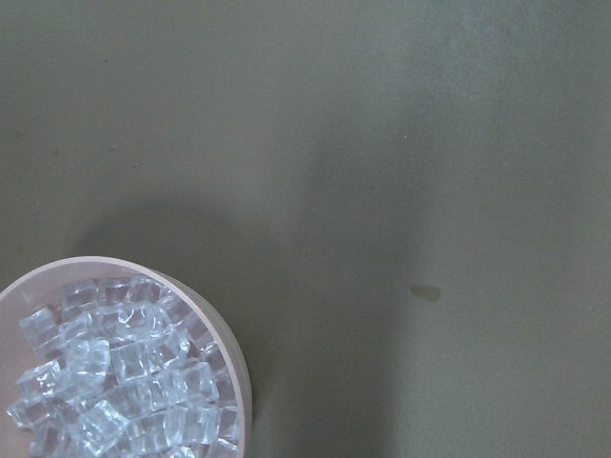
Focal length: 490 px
The spot at (573, 205) is at a depth of 33.6 cm.
The scene depth at the spot at (169, 255) is 39.8 cm.
In camera coordinates, the spot at (356, 165) has a depth of 36.9 cm.
